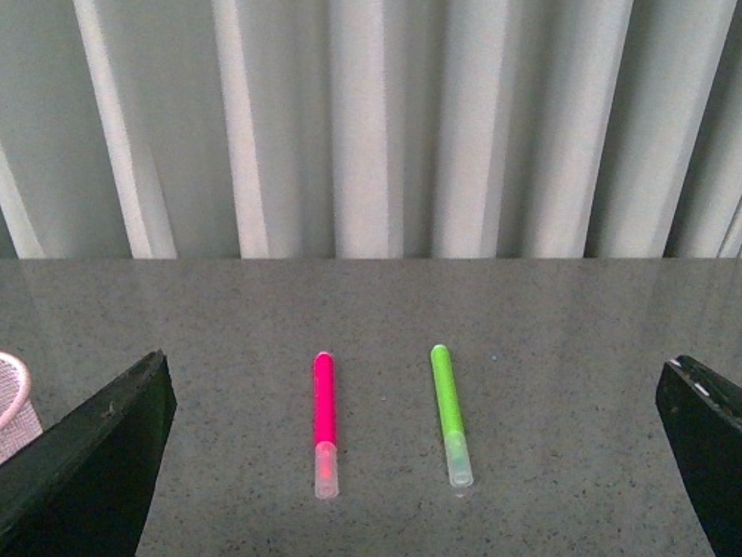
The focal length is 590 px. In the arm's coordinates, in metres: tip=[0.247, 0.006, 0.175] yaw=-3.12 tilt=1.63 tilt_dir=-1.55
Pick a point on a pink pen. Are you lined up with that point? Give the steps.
Pink pen: at (325, 417)
Spot straight below the gripper: below the image
Offset right in the image ≈ -0.041 m
Offset up in the image ≈ 0.251 m
Image right, in the arm's axes = (cos(yaw), sin(yaw)) = (cos(-3.12), sin(-3.12)) = (-1.000, -0.022)
Image up, in the arm's axes = (-sin(yaw), cos(yaw)) = (0.022, -1.000)
Move = offset right × image right + offset up × image up = -0.041 × (-1.000, -0.022) + 0.251 × (0.022, -1.000) = (0.047, -0.250) m
New position = tip + move = (0.247, 0.006) + (0.047, -0.250) = (0.294, -0.244) m
Distance to move = √(0.047² + (-0.250)²) = 0.254 m
Lined up (within 0.02 m)? 0.254 ≥ 0.02, so no
